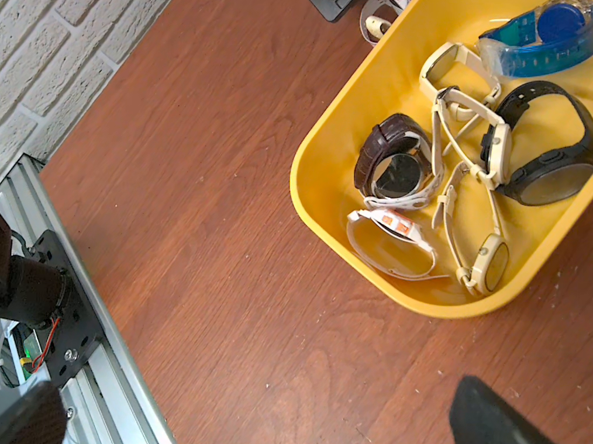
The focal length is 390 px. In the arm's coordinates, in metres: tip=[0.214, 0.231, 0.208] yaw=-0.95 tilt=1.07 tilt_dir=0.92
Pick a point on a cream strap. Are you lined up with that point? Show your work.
Cream strap: pixel (386, 218)
Spot straight below the gripper: (417, 420)
Offset right in the image: about 0.006 m, after correcting for the viewing angle (in raw pixels, the point is left of the landing spot)
Offset up in the image: about 0.114 m
Image right, in the arm's axes = (cos(yaw), sin(yaw)) = (cos(-0.95), sin(-0.95)) = (0.582, -0.813)
Image up, in the arm's axes = (-sin(yaw), cos(yaw)) = (0.813, 0.582)
Move = offset right * image right + offset up * image up = 0.006 * (0.582, -0.813) + 0.114 * (0.813, 0.582) = (0.096, 0.061) m
New position = tip + move = (0.214, 0.231) + (0.096, 0.061) = (0.310, 0.292) m
Length of the move = sqrt(0.096^2 + 0.061^2) = 0.114 m
Lined up (within 0.02 m)? 0.114 >= 0.02, so no
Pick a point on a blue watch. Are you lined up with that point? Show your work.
Blue watch: pixel (550, 37)
Spot straight below the gripper: (417, 420)
Offset right in the image: about 0.133 m
Offset up in the image: about 0.211 m
Image right, in the arm's axes = (cos(yaw), sin(yaw)) = (cos(-0.95), sin(-0.95)) = (0.582, -0.813)
Image up, in the arm's axes = (-sin(yaw), cos(yaw)) = (0.813, 0.582)
Move = offset right * image right + offset up * image up = 0.133 * (0.582, -0.813) + 0.211 * (0.813, 0.582) = (0.249, 0.015) m
New position = tip + move = (0.214, 0.231) + (0.249, 0.015) = (0.463, 0.246) m
Length of the move = sqrt(0.249^2 + 0.015^2) = 0.249 m
Lined up (within 0.02 m)? 0.249 >= 0.02, so no
